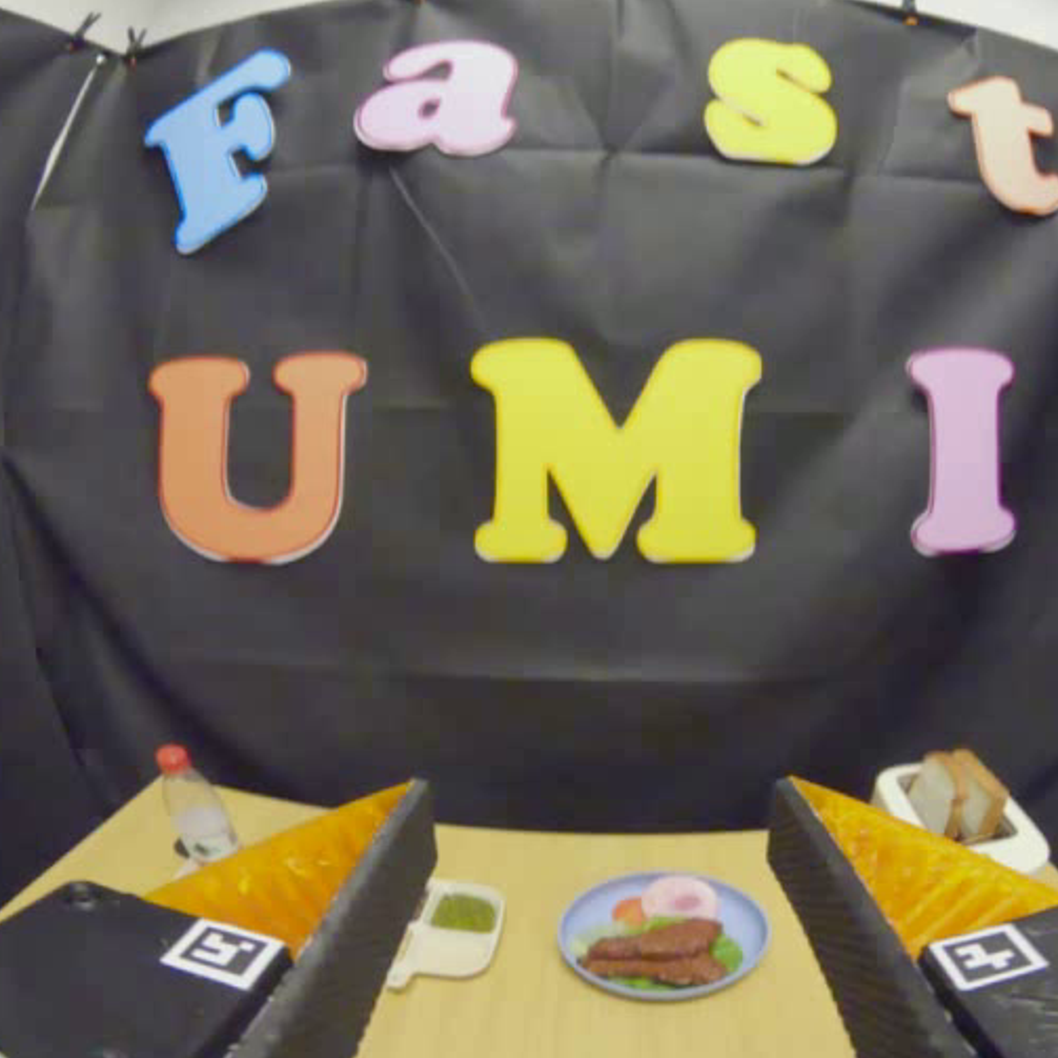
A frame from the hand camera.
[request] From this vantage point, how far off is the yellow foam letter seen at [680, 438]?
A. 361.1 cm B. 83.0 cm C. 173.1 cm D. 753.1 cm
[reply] B
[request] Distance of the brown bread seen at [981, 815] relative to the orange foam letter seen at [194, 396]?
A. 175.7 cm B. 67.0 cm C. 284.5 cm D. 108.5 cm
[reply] D
